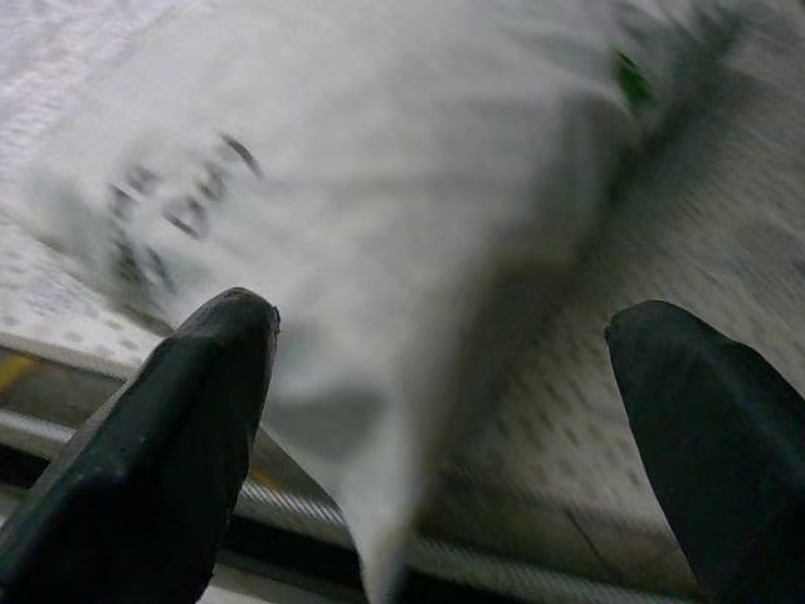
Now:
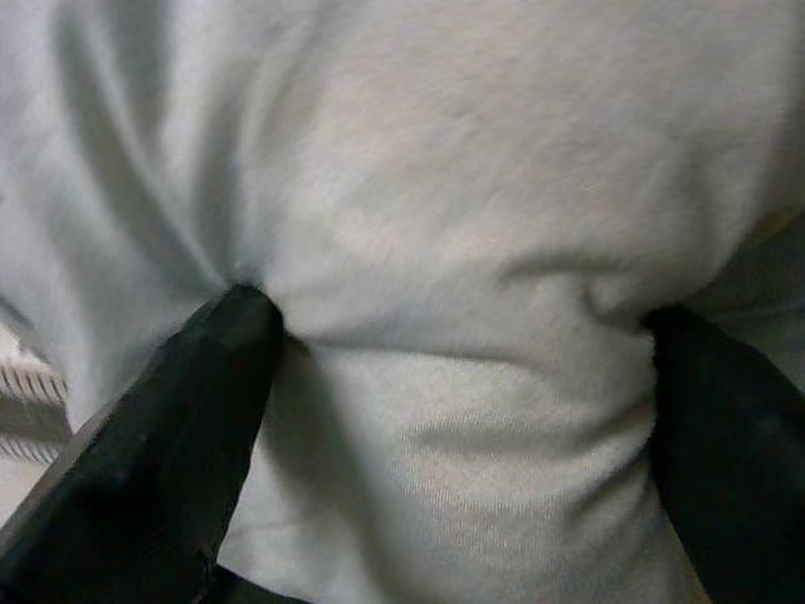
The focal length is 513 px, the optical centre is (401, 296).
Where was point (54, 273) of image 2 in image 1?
[209, 257]
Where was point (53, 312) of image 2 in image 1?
[200, 271]
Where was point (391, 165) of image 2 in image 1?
[327, 244]
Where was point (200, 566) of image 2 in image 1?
on the gripper
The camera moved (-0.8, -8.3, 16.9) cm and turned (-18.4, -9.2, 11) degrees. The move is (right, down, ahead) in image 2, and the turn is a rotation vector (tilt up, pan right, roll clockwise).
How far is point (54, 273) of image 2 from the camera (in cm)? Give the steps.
In image 1: (209, 257)
Lens distortion: small
With the camera's turn undone = (209, 257) rotated by (18.4, 9.2, -11) degrees = (269, 120)
Shift in x = 269 - 54 = 215 px
Pixels from centre = 269 - 401 = -132 px
Depth = (focal length · move right - pixels from centre · move ahead) / shift = (513 · (-0.8) - (-132) · 16.9) / 215 = (-410.4 - (-2230.8)) / 215 = 1820.4 / 215 = 8.5 cm
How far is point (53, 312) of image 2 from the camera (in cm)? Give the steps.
In image 1: (200, 271)
Lens distortion: small
With the camera's turn undone = (200, 271) rotated by (18.4, 9.2, -11) degrees = (265, 136)
Shift in x = 265 - 53 = 212 px
Pixels from centre = 265 - 401 = -136 px
Depth = (focal length · move right - pixels from centre · move ahead) / shift = (513 · (-0.8) - (-136) · 16.9) / 212 = (-410.4 - (-2298.4)) / 212 = 1888 / 212 = 8.9 cm
